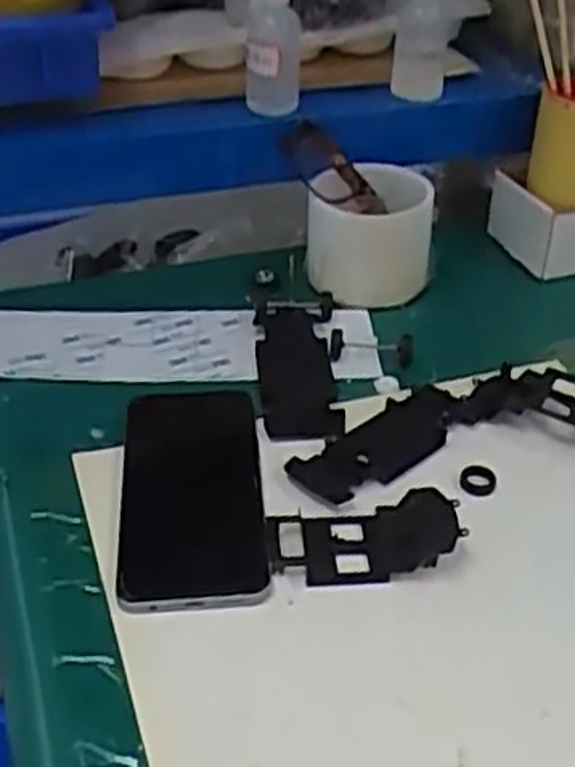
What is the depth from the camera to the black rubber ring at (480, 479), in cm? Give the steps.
Opposite edges: (459, 481), (496, 481)
Actual span across the view: about 2.1 cm
Apparent span = 496 - 459 = 37 px
Focal length: about 990 px
Depth = focal length * actual span / apparent span = 990 * 2.1 / 37 = 56.2 cm
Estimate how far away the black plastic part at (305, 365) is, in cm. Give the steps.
Opposite edges: (284, 308), (307, 439)
Actual span across the view: about 8.4 cm
Apparent span = sqrt((307 - 284)^2 + (439 - 308)^2) = 133 px
Depth = focal length * actual span / apparent span = 990 * 8.4 / 133 = 62.5 cm
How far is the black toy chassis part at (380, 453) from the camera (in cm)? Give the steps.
Opposite edges: (302, 488), (456, 400)
Actual span across the view: about 10.2 cm
Apparent span = sqrt((456 - 302)^2 + (488 - 400)^2) = 177 px
Depth = focal length * actual span / apparent span = 990 * 10.2 / 177 = 57.1 cm
